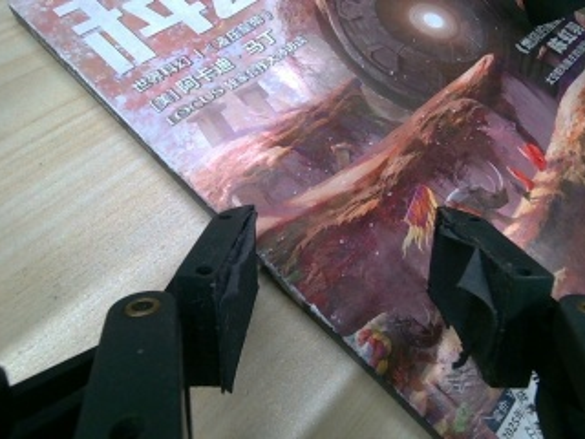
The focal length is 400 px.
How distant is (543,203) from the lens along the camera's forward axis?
122 millimetres

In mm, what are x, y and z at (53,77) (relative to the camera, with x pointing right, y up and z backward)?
(-82, 49, -140)

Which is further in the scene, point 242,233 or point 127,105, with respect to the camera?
point 127,105

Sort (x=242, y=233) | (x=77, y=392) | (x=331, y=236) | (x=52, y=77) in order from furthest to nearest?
(x=52, y=77) > (x=331, y=236) > (x=242, y=233) > (x=77, y=392)

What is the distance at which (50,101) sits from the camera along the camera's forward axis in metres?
0.14

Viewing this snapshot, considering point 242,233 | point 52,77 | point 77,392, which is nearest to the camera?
point 77,392

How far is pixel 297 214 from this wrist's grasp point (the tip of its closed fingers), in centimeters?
1.7

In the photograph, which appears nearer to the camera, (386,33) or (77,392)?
(77,392)

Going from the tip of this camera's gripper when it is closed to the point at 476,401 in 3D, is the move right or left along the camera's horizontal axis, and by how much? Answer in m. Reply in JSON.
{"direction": "right", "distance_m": 0.030}

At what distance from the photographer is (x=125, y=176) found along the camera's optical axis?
124 mm

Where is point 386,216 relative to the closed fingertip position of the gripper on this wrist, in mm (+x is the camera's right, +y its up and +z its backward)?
(13, 8, -4)

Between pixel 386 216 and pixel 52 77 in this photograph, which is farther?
pixel 52 77

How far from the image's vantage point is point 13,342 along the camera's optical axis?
3.90 inches

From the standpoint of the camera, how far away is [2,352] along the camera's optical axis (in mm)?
98

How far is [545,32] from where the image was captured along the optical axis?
163 mm

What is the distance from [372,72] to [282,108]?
1.49 inches

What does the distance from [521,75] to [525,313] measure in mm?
120

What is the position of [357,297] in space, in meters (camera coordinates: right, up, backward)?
(0.018, -0.021, -0.106)

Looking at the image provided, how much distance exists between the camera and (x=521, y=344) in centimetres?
6.9

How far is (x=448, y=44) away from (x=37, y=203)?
0.504 feet

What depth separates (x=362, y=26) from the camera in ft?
0.50

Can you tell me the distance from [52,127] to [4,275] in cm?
5.0

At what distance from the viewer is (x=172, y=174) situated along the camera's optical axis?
124mm

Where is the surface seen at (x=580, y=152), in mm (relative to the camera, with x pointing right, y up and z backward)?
(102, 24, -134)

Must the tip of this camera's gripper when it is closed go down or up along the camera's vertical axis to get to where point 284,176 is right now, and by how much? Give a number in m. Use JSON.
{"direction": "up", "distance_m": 0.021}

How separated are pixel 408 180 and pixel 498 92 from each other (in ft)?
0.19

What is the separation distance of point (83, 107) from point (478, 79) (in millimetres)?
141
